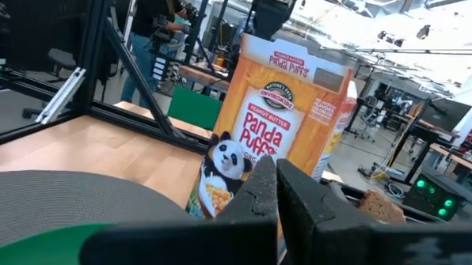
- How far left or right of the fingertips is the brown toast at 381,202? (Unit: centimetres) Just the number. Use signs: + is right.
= 14.6
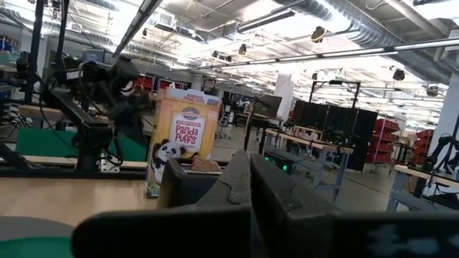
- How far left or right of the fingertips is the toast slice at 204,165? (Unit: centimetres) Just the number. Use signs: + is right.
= -5.7
